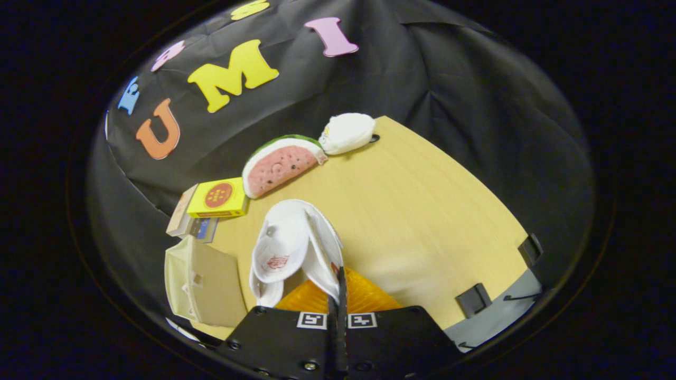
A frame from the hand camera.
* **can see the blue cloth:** No.
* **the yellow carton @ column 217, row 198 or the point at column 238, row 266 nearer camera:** The point at column 238, row 266.
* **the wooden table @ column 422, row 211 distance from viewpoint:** 0.34 m.
